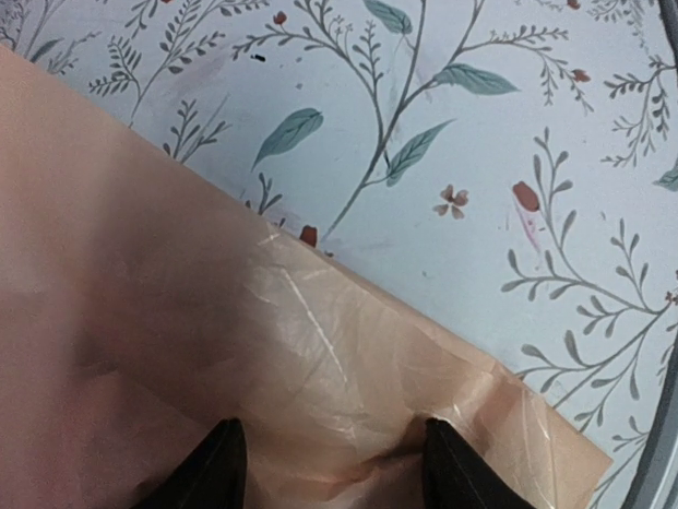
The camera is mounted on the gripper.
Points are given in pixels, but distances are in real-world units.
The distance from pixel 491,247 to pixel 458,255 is 0.4 in.
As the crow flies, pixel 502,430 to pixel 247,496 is 2.9 in.
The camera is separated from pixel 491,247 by 4.2 in.
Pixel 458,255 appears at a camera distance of 4.2 in.
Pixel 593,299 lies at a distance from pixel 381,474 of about 3.4 in.
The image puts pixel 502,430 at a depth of 3.5 in.
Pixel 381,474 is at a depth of 3.4 in.
